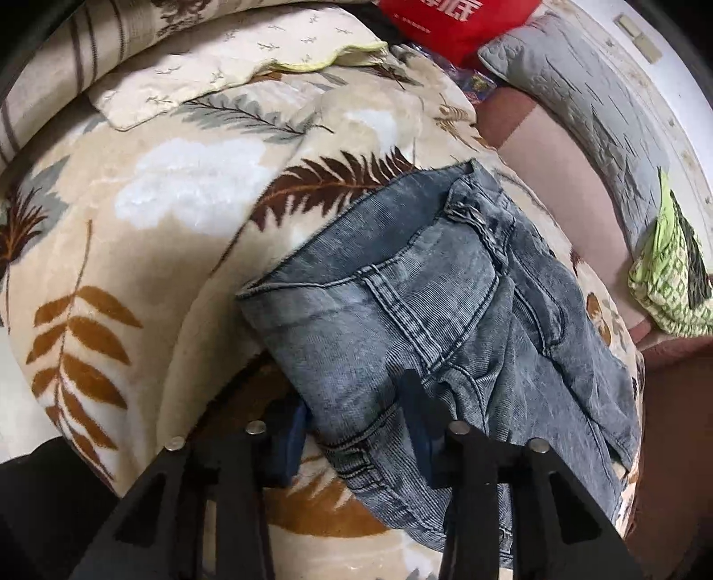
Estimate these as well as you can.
How far away does point (216, 244) sit from the point where this was shot?
Answer:
Around 0.115 m.
So how far is point (195, 265) from point (259, 424)?
Answer:
My estimate is 0.077 m.
Roughly how far is point (454, 128) from point (216, 244) in the actual scene?
Answer:
About 0.427 m apart.
